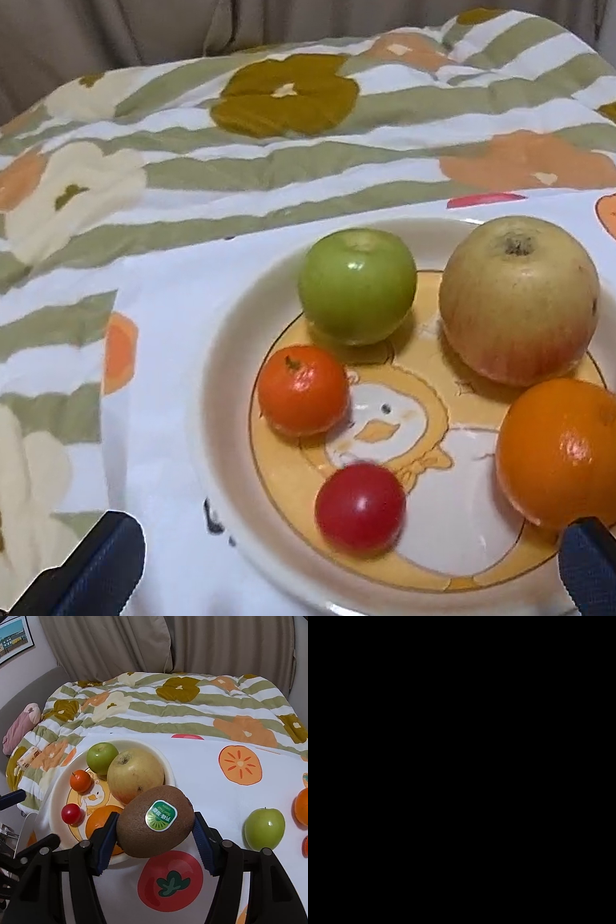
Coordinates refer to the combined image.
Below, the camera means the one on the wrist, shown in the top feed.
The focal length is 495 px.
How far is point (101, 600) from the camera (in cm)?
8.1
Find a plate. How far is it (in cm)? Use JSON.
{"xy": [229, 447], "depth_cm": 18.5}
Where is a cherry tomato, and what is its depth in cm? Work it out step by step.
Position in the image: (359, 509)
Edges: (344, 553), (376, 463)
Apparent span = sqrt((376 - 344)^2 + (553 - 463)^2) = 96 px
Physical span ≈ 3.3 cm
Distance = focal length * physical span / apparent span = 495 * 3.3 / 96 = 17.0 cm
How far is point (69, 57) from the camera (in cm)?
83.5
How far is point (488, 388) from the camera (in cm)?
21.3
